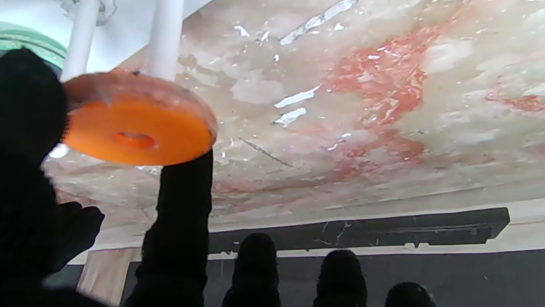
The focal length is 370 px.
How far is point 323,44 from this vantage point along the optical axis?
0.246m

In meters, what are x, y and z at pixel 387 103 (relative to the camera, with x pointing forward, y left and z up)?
(0.319, -0.091, 0.039)

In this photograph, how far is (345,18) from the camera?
0.748 feet

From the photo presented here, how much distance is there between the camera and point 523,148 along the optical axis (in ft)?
1.365

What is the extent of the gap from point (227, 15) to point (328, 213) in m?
0.455

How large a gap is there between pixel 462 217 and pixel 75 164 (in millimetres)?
516

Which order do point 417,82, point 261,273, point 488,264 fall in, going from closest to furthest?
1. point 261,273
2. point 417,82
3. point 488,264

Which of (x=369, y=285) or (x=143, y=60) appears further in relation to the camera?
(x=369, y=285)

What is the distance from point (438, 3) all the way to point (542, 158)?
309 millimetres

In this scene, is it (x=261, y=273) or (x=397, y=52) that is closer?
(x=261, y=273)

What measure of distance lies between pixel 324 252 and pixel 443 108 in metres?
0.358

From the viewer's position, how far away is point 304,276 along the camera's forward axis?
0.616 m

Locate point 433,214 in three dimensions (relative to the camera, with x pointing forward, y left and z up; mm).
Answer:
(575, -235, -92)

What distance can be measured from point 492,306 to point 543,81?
0.309 metres

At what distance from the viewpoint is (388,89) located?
300 millimetres

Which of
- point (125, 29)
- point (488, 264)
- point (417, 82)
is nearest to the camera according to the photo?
point (125, 29)

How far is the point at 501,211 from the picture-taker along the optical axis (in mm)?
534

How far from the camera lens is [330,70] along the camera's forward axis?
10.73 inches

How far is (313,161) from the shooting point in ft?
1.395

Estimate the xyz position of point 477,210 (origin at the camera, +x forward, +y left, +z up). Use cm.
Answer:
(54.8, -28.0, -8.2)

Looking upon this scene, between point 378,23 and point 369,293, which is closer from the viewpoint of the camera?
point 378,23

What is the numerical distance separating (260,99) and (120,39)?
119mm

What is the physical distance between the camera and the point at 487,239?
1.716 ft
